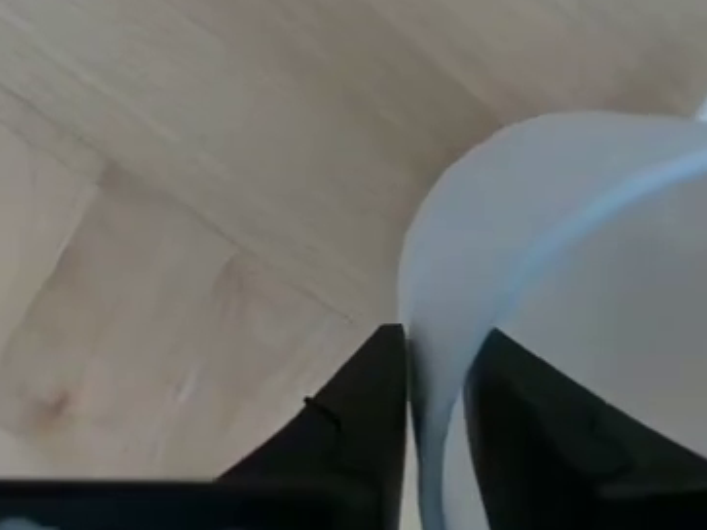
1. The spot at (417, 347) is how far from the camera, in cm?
roughly 10.1 cm
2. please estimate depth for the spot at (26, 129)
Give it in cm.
roughly 20.3 cm
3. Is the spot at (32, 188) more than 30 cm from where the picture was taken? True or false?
false
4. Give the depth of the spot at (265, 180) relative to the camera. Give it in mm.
roughly 163 mm
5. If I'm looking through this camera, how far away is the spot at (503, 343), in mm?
roughly 94 mm
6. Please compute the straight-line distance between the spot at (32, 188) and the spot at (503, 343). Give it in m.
roughly 0.176 m
